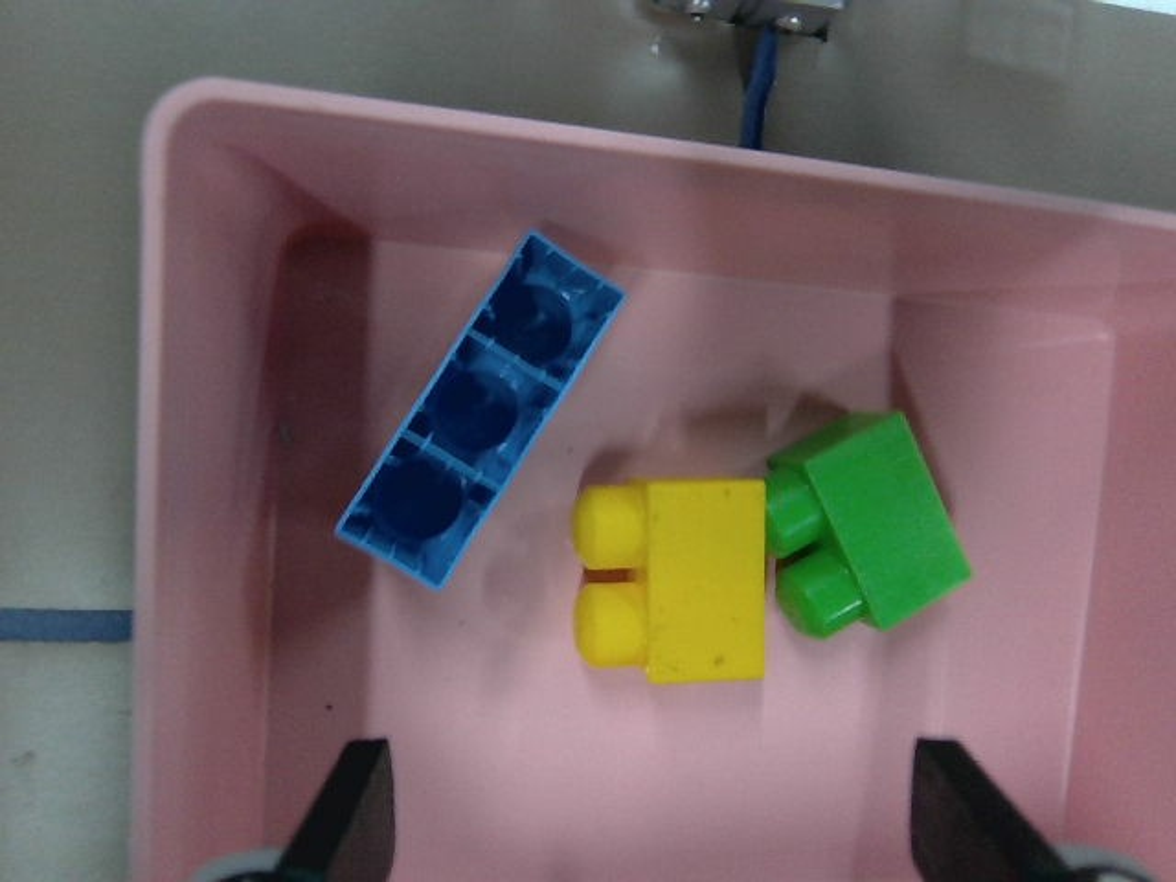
What is the length of the blue block at (524, 348) at its widest or tallest, whichever is longer, in centimeters? Return JSON.
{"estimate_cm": 10.9}
Ignore everything else; how wide is the green block at (864, 541), in centimeters? Return JSON.
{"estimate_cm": 6.0}
the blue block at (524, 348), width
(Unit: centimeters) Return JSON.
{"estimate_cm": 3.6}
Measure the green block at (864, 541) to the blue block at (524, 348), straight line. (Unit: centimeters) Return JSON.
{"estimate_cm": 13.6}
how far away is the blue block at (524, 348) from the camera in this shot
(Unit: centimeters) Return JSON.
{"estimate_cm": 26.6}
